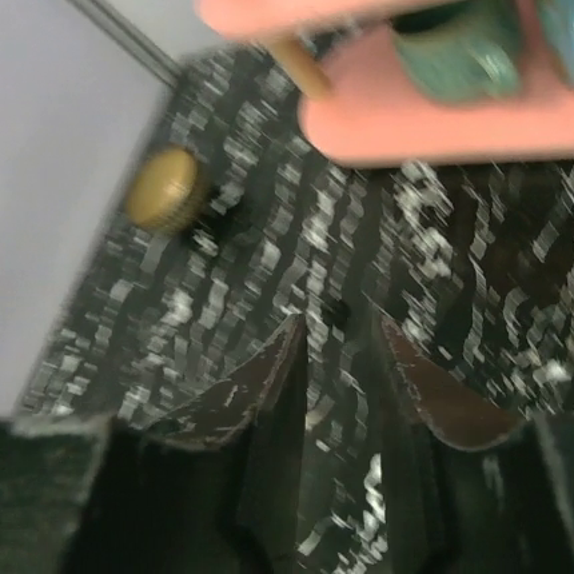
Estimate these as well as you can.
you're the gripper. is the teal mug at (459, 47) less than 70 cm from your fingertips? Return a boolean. true
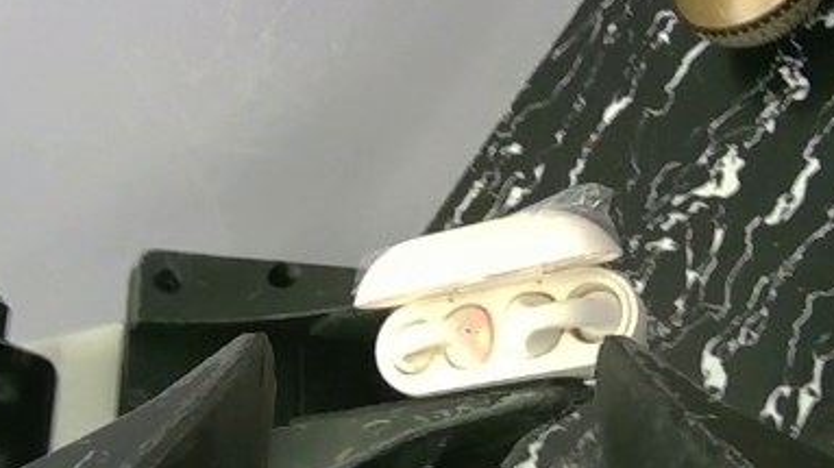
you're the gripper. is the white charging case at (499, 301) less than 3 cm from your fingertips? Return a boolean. false
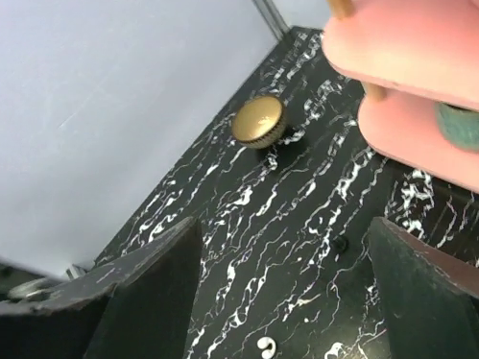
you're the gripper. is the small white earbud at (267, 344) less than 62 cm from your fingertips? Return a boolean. true
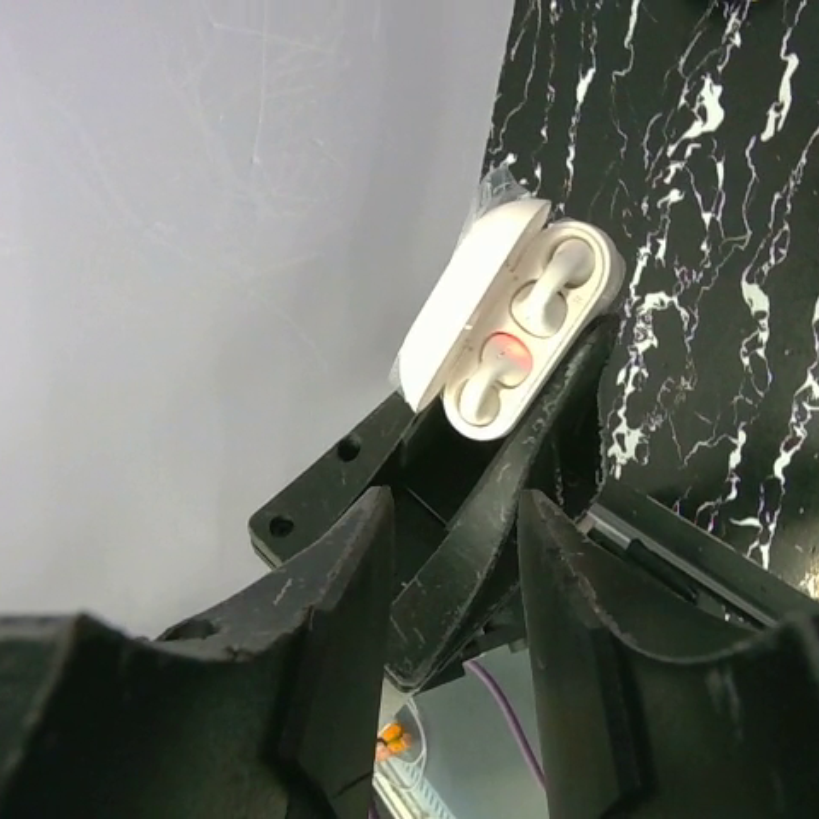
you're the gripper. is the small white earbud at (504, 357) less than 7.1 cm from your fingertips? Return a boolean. true
